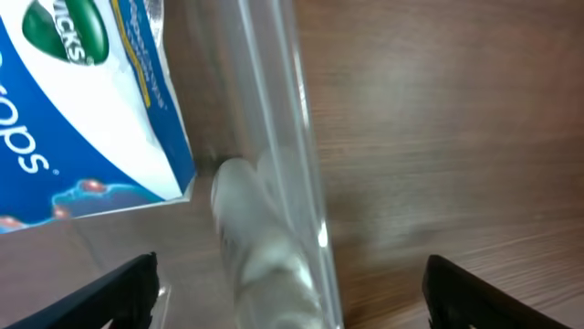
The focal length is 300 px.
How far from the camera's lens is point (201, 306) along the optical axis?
8.74 inches

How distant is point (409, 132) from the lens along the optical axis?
23.0 centimetres

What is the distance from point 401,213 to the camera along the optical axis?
0.256 meters

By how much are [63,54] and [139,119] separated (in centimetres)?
2.4

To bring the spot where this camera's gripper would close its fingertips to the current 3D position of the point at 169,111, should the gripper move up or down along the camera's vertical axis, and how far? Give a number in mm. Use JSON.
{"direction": "up", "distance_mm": 55}

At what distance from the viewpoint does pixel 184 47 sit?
0.160m

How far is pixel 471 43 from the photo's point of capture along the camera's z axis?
220 millimetres

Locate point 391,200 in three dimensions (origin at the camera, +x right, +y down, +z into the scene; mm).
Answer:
(83, 30, 247)

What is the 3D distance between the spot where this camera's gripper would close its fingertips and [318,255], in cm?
15.4

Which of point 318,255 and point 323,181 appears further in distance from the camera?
point 318,255

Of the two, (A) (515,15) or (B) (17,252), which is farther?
(A) (515,15)

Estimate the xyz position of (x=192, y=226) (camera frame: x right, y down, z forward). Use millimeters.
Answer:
(-66, 41, 198)

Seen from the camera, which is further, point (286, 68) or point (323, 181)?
point (323, 181)

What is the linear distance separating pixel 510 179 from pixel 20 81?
359 mm

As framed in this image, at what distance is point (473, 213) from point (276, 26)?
0.834 feet

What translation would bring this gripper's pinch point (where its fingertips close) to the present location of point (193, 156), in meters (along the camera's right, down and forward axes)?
(-0.060, -0.039, 0.087)

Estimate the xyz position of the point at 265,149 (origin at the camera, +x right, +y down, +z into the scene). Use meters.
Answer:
(-0.017, -0.010, 0.196)

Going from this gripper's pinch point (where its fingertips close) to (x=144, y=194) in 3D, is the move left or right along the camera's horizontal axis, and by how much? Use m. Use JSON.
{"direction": "left", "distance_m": 0.047}

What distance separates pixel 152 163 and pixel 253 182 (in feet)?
0.331

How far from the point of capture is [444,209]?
0.274m

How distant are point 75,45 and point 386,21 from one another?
0.178m

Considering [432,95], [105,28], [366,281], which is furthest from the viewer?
[366,281]

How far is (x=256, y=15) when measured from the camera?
0.167m

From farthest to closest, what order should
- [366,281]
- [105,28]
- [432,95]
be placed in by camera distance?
[366,281] → [432,95] → [105,28]

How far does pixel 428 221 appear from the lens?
272 millimetres

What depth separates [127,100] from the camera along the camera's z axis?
3.32 inches

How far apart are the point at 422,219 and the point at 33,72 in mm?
276
